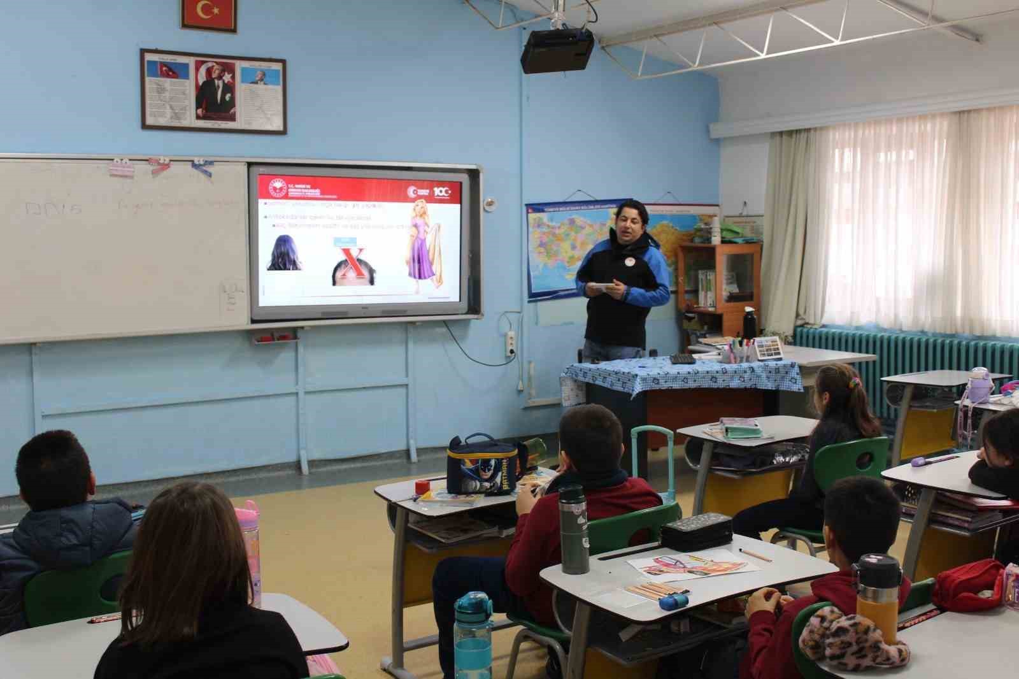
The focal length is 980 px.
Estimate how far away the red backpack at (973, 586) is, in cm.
222.7
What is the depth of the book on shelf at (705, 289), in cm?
794.1
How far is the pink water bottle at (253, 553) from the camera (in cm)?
240.2
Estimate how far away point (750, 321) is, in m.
6.41
